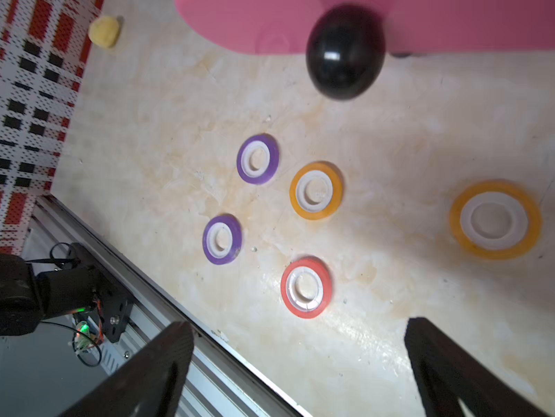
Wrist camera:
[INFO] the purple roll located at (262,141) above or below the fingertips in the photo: above
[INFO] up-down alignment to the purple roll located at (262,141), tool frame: 0.026 m up
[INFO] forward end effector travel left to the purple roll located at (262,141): 0.221 m
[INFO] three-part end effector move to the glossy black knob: 0.018 m to the right; 0.097 m up; 0.042 m forward
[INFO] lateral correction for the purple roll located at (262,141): 0.042 m to the left
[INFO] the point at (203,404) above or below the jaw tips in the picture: below
